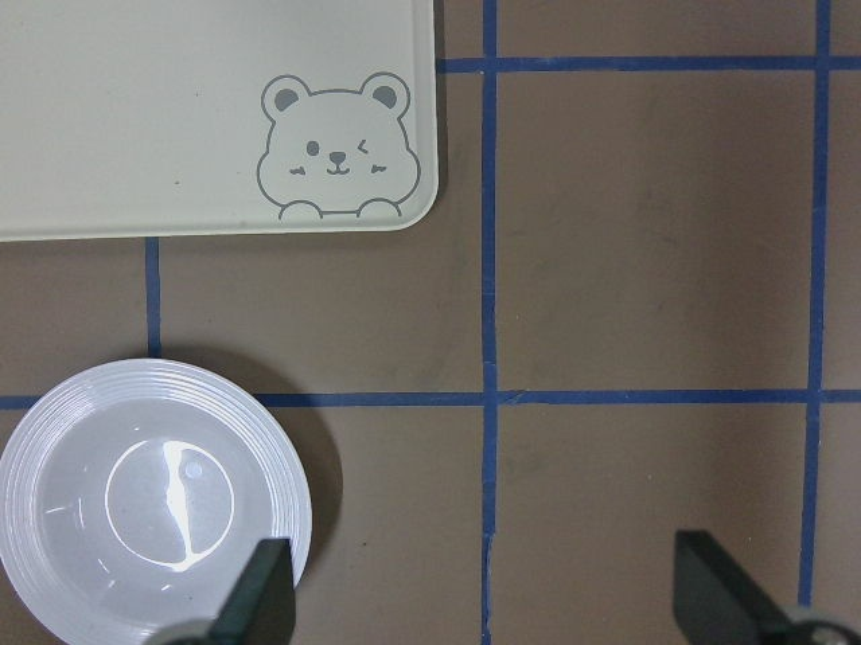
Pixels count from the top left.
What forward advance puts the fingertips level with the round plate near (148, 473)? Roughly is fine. roughly 29 cm
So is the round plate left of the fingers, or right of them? left
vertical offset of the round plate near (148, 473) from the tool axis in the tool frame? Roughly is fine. down 9 cm
